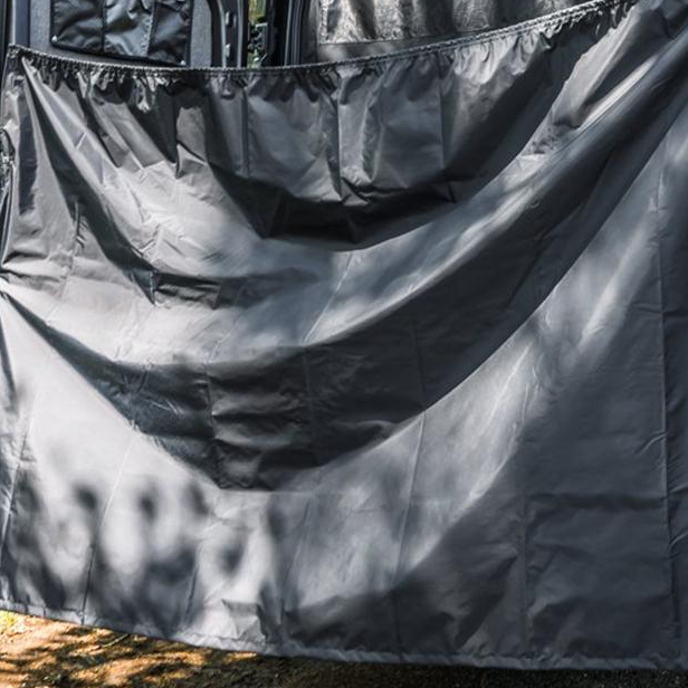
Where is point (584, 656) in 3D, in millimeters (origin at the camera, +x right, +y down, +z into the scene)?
(546, 704, 2814)

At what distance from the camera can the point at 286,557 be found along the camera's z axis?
313 centimetres

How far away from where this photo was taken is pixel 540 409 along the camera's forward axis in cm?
288

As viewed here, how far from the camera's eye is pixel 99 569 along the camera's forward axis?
3301 mm

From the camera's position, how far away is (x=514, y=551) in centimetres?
288

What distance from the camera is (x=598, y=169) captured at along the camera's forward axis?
2.87 m

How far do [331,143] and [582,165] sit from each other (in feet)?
2.22

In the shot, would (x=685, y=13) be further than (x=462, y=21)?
No

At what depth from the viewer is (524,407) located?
2903mm

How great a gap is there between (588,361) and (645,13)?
823 mm

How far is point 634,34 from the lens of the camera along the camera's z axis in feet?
9.26

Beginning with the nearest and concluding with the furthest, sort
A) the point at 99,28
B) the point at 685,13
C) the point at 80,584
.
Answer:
1. the point at 685,13
2. the point at 80,584
3. the point at 99,28

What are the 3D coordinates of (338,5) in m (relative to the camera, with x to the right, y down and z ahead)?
(-0.02, -1.23, 4.43)

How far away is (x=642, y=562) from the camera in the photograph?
278cm

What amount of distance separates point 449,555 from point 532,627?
25cm

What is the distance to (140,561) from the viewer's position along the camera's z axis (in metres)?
3.26

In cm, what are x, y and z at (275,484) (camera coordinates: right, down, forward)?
(-17, 36, 321)

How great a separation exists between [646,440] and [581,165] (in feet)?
2.15

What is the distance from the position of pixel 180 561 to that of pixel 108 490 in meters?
0.28

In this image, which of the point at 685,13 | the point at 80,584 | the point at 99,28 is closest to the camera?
the point at 685,13

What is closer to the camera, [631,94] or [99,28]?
[631,94]

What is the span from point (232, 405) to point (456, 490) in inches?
25.6

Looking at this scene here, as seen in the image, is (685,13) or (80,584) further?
(80,584)
